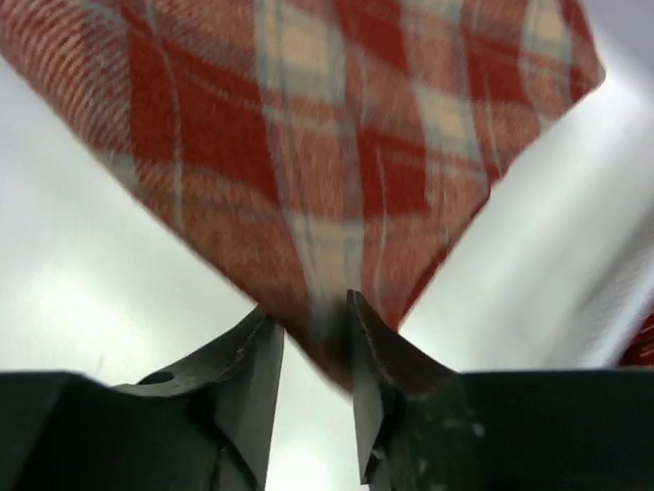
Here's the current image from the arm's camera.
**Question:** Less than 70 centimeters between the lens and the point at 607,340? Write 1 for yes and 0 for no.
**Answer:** 1

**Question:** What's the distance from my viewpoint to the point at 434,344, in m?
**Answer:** Roughly 0.342 meters from the viewpoint.

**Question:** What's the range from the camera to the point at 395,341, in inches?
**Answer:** 3.8 inches, roughly.

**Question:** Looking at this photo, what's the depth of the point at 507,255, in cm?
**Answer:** Roughly 35.5 centimeters.

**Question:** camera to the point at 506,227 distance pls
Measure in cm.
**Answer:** Close to 35.7 centimeters.

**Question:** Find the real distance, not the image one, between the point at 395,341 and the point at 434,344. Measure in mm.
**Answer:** Estimated: 264 millimeters.

